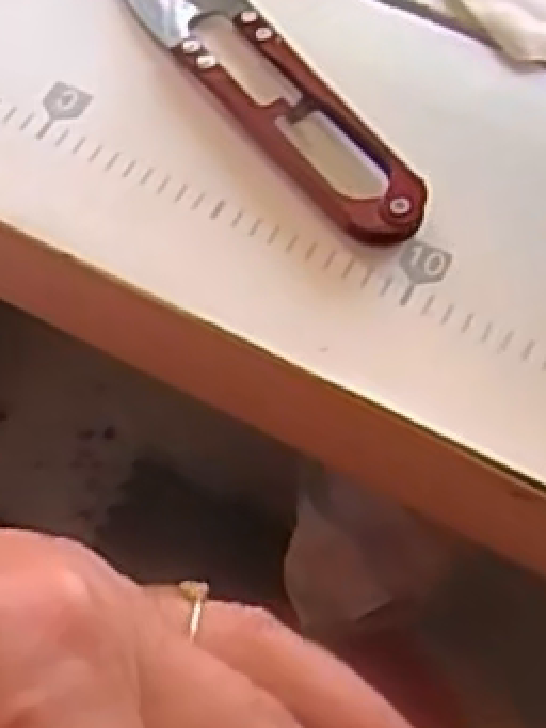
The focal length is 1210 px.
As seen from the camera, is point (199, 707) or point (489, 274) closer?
point (199, 707)

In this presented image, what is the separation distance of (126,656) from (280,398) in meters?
0.09

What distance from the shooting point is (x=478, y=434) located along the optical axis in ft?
0.90

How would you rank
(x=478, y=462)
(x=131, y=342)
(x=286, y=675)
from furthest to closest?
(x=131, y=342) → (x=478, y=462) → (x=286, y=675)

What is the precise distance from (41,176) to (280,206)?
0.06m

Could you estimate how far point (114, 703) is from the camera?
0.21 meters

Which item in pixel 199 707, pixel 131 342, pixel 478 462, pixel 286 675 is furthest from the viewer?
pixel 131 342

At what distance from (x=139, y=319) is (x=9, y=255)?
0.122ft

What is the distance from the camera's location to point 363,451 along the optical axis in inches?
11.49

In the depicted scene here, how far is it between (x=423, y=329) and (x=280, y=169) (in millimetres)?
54

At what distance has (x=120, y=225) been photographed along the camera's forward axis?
29.3 centimetres

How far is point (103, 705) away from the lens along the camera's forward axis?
203mm

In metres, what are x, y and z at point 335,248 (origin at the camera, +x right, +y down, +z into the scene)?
(0.015, -0.028, 0.293)

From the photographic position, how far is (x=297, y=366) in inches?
10.96

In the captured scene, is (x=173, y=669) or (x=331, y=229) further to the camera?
(x=331, y=229)

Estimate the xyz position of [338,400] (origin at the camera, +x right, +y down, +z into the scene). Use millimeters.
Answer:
(14, 8, 280)

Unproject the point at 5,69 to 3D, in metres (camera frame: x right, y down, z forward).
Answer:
(-0.070, -0.078, 0.309)

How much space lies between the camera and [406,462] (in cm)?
28.7

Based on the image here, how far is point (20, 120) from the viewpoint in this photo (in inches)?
11.92

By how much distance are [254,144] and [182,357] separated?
57 mm

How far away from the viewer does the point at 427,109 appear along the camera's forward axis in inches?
12.45

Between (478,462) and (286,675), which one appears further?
(478,462)
